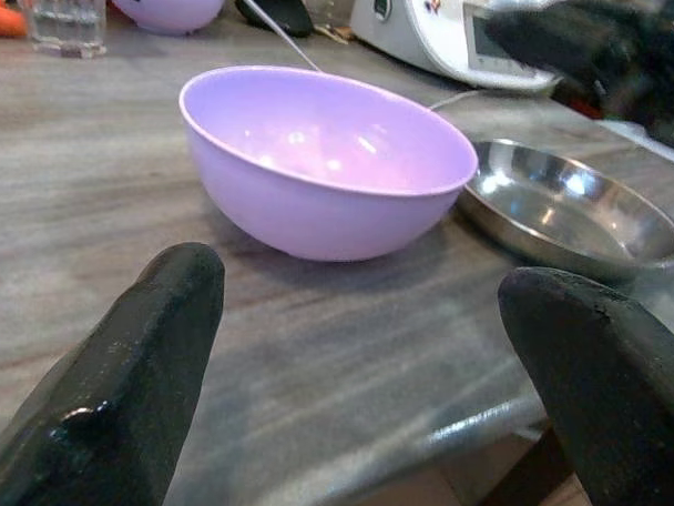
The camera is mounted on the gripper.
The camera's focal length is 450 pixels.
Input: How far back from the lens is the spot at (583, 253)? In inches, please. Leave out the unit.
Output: 9.6
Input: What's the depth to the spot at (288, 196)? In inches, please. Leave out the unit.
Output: 6.8
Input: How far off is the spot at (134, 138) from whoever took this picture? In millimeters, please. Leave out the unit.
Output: 284
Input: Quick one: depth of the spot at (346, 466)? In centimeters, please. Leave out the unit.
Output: 14.2
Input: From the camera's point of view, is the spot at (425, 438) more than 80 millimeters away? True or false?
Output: true
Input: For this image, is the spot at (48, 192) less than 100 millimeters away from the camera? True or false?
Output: false
